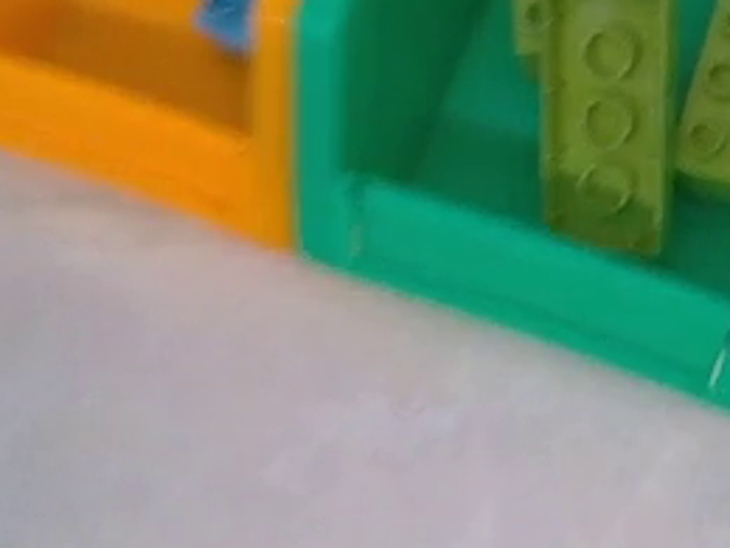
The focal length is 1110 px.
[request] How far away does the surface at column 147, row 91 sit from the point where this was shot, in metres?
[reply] I'd say 0.331 metres.
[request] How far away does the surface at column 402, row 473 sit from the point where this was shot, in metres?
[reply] I'd say 0.288 metres.
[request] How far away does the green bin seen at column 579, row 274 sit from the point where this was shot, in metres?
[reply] I'd say 0.240 metres.
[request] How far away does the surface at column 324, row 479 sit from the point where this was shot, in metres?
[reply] I'd say 0.294 metres.
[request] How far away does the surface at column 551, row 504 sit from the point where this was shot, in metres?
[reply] I'd say 0.275 metres.
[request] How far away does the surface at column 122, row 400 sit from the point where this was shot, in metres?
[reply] I'd say 0.316 metres.
